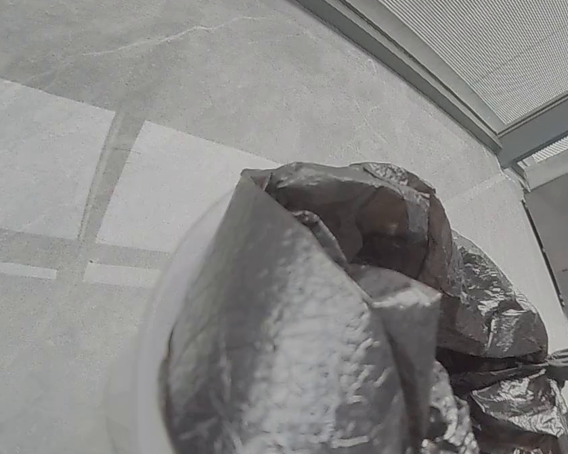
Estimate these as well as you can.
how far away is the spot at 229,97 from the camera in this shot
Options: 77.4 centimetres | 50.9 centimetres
50.9 centimetres
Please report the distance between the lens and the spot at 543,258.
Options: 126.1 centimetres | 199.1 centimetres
126.1 centimetres
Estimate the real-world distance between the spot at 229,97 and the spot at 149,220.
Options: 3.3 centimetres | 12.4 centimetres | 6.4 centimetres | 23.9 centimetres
23.9 centimetres
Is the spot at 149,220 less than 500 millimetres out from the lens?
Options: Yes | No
Yes
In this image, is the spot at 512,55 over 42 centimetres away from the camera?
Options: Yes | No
Yes
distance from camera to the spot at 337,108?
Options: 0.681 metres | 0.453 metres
0.681 metres
